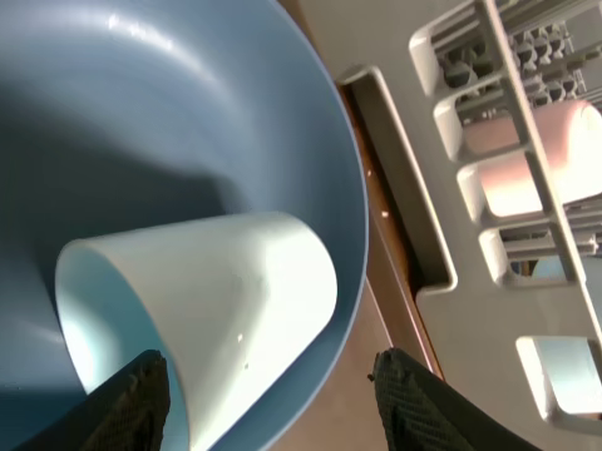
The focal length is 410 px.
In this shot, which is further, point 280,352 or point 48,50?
point 48,50

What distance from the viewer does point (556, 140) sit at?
0.766 feet

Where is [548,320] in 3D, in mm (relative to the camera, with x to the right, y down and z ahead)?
(138, 53, 238)

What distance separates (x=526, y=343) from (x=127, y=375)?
251 mm

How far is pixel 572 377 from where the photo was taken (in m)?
0.26

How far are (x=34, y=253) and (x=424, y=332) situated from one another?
245 millimetres

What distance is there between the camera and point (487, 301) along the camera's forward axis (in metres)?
0.26

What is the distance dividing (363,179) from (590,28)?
0.55 m

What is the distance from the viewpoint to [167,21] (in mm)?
182

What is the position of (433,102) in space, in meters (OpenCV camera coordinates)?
(0.074, -0.070, 0.236)

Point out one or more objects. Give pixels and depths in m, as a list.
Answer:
- light-blue cup (228, 301): 0.115 m
- dark-blue plate (53, 124): 0.156 m

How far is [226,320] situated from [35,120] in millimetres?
116

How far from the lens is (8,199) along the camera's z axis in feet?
0.47

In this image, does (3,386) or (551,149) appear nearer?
(3,386)

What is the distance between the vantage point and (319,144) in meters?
0.20

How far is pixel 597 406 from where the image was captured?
9.81 inches

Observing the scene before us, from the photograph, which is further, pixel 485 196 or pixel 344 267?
pixel 485 196

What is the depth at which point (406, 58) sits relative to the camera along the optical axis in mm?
235
